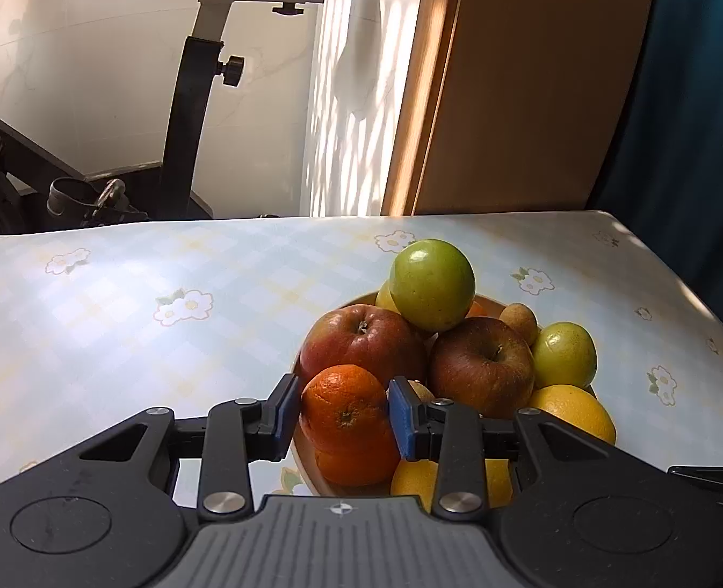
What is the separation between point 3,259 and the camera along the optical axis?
0.270 metres

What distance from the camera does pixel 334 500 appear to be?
61mm

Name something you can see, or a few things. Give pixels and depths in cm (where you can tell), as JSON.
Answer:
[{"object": "dark blue curtain", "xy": [699, 114]}, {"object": "wooden panel", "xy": [511, 87], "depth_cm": 37.6}, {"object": "exercise bike", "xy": [199, 87], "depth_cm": 54.7}, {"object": "orange mandarin", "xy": [344, 407], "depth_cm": 14.4}, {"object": "pale flowered cloth", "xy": [108, 329], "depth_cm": 24.2}]

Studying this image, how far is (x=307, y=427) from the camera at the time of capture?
0.150 metres

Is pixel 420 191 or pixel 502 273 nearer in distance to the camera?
pixel 502 273

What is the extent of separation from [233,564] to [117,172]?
75.7 centimetres

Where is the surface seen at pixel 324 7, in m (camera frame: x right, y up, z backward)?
(-0.070, 0.602, -0.688)

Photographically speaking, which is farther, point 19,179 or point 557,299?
point 19,179

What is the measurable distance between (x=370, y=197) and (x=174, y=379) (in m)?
0.427

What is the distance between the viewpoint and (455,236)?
39.7cm

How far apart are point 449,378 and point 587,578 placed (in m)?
0.157

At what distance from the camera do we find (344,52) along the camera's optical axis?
61.1cm

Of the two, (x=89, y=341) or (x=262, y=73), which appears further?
(x=262, y=73)

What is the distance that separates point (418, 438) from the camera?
104 mm

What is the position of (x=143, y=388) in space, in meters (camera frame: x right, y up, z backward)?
(-0.132, -0.058, -0.215)

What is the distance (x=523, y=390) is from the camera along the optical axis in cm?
19.3

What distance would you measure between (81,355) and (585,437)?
0.913 feet

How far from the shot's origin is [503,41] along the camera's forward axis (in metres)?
0.336
